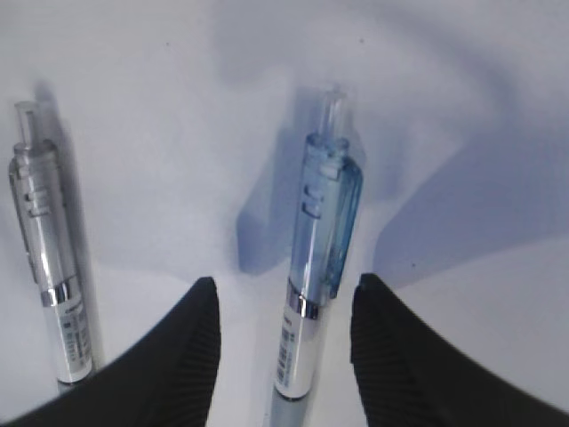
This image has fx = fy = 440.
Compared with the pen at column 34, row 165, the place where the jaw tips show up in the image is lower.
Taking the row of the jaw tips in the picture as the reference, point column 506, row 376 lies below it.
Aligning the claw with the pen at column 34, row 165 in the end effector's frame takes 6.6 centimeters to the left and 3.2 centimeters up.
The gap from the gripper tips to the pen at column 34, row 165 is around 7.5 centimeters.
